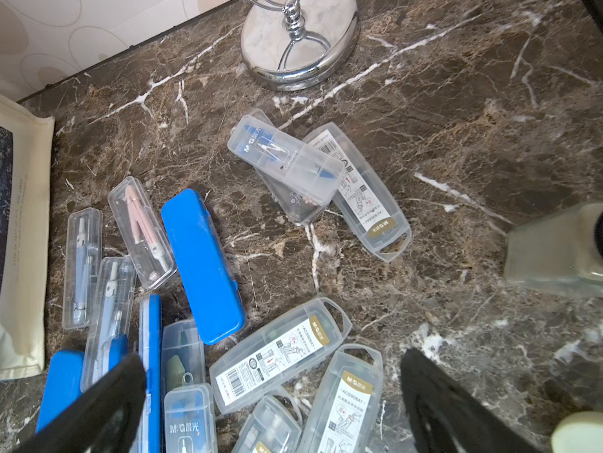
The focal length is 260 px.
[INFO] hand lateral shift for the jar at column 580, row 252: 16.3 centimetres right
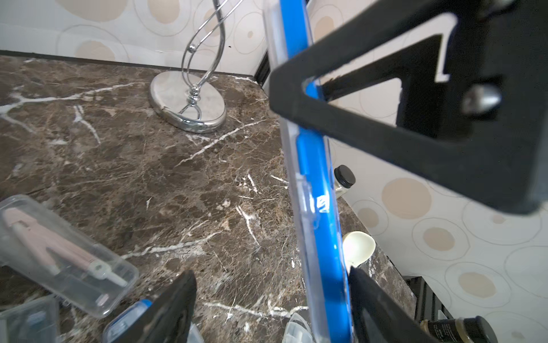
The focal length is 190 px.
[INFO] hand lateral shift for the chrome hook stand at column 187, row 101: 15.9 centimetres left
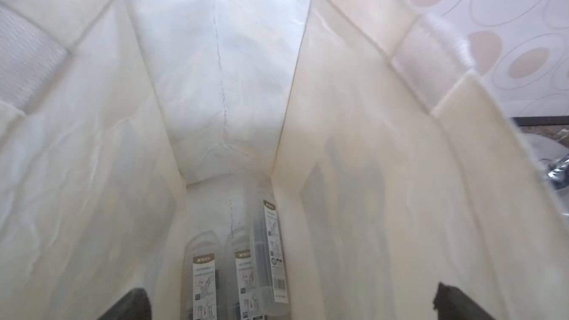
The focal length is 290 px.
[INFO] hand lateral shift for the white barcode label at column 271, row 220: 2.5 centimetres left
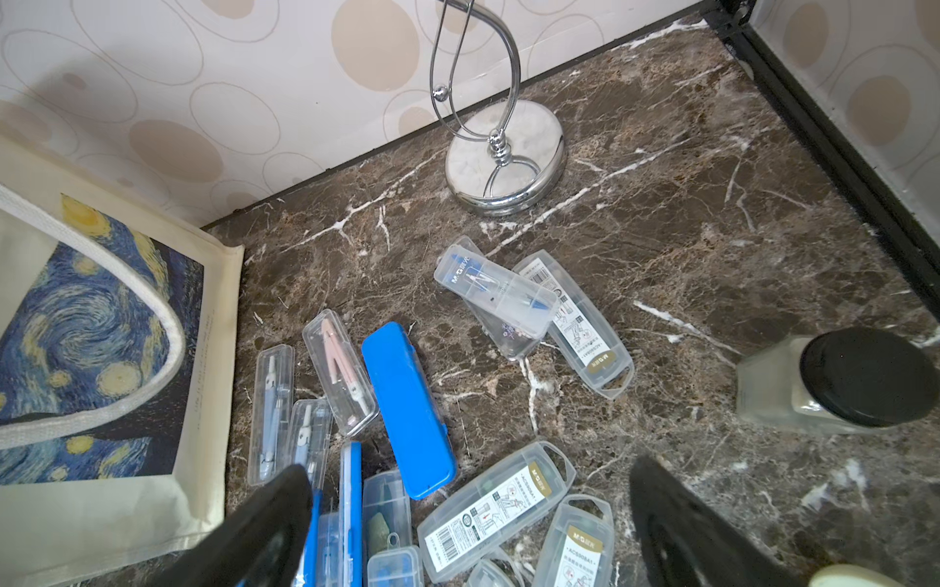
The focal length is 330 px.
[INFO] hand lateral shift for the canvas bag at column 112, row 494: 30.4 centimetres left
